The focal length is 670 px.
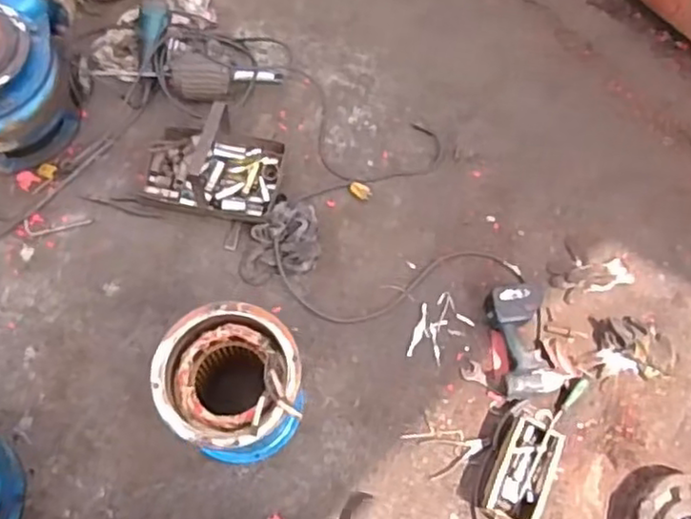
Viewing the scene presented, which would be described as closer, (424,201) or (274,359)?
(274,359)

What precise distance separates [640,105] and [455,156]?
503 mm

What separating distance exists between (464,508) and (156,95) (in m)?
1.195

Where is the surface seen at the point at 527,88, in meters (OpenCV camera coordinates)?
(0.473, -0.444, 1.728)

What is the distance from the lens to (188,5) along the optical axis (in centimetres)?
177.2

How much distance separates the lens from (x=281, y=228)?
1528mm

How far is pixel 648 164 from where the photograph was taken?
1688 millimetres

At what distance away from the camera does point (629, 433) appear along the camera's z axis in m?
1.437

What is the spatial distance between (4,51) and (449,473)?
4.176ft

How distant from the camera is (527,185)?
5.421 ft

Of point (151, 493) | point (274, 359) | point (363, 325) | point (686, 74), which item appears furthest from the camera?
point (686, 74)

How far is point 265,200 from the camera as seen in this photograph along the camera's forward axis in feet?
5.078

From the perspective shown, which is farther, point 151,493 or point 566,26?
point 566,26

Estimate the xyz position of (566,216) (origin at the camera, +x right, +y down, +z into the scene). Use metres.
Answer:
(0.539, -0.106, 1.622)

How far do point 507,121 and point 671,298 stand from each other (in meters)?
0.581

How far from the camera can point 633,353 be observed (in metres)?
1.460

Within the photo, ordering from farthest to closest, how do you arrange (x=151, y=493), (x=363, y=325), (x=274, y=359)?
1. (x=363, y=325)
2. (x=151, y=493)
3. (x=274, y=359)

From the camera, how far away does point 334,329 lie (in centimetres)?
149.7

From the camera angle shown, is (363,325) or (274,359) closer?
(274,359)

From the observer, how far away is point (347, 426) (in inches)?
56.51

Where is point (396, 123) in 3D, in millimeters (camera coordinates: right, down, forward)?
(131, -346, 1697)

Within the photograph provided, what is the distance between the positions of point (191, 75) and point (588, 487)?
1299mm

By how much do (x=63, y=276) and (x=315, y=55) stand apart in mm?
831
